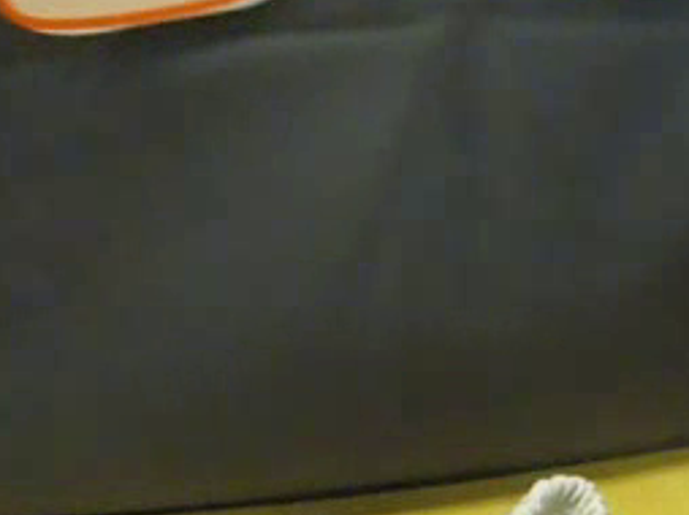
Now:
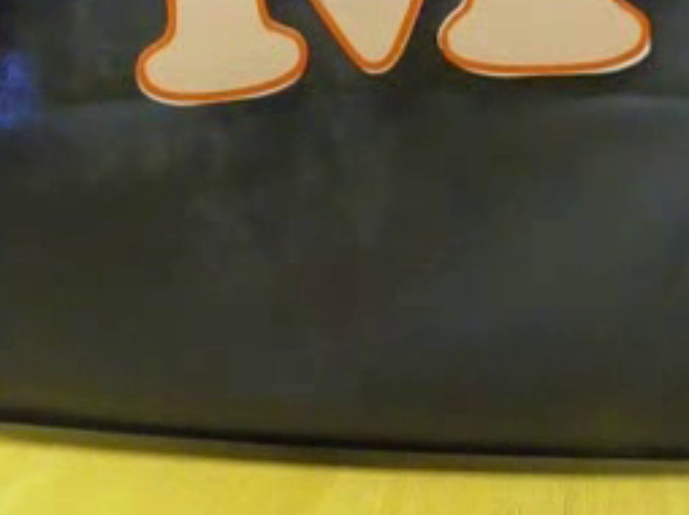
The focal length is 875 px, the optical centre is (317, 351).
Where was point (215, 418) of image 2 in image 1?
out of view
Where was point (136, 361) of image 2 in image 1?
out of view
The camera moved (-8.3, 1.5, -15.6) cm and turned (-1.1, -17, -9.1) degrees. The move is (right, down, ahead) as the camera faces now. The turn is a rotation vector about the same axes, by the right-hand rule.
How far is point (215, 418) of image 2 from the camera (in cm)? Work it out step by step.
Match in image 1: out of view, so can't triangulate
Depth by eye ≈ 73.4 cm
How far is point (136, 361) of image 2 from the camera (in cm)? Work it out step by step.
Match in image 1: out of view, so can't triangulate
Depth by eye ≈ 72.4 cm
